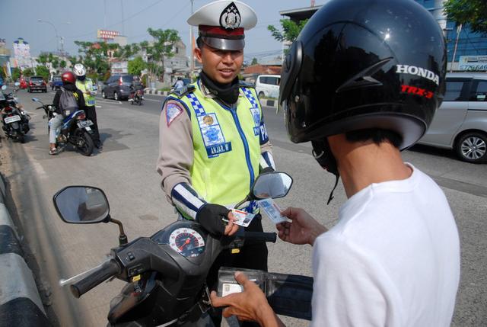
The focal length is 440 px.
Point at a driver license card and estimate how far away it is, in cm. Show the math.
Pixel: (272, 210)
Edges: (261, 200), (283, 222)
Span in the image = sqrt((283 - 261)^2 + (222 - 200)^2) = 31 px
Physical span: about 8.1 cm
Depth = focal length * physical span / span in the image = 440 * 8.1 / 31 = 115.0 cm
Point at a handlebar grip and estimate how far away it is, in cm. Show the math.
Pixel: (95, 278)
Edges: (71, 293), (118, 264)
Span in the image = sqrt((118 - 71)^2 + (293 - 264)^2) = 55 px
Physical span: about 11.8 cm
Depth = focal length * physical span / span in the image = 440 * 11.8 / 55 = 94.4 cm
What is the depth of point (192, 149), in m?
1.193
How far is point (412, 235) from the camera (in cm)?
84.0
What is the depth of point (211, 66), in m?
1.242
